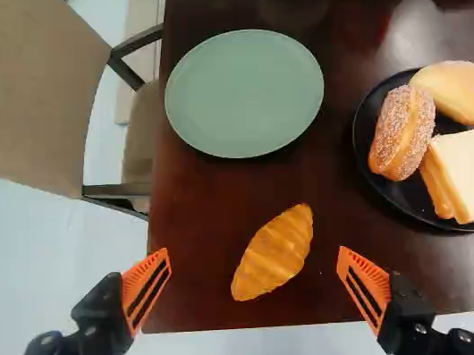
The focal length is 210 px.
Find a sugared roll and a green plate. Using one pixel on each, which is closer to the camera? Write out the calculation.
Sugared roll: pixel (403, 132), depth ≈ 25.5 cm
Green plate: pixel (245, 94), depth ≈ 35.4 cm
Compare the depths: 25.5 < 35.4
Closer to the camera: sugared roll
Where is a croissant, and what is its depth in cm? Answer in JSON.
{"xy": [272, 251], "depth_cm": 24.3}
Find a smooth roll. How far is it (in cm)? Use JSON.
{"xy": [460, 91], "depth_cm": 27.1}
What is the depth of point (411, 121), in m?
0.26
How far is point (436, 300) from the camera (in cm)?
25.3
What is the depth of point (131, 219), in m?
1.11
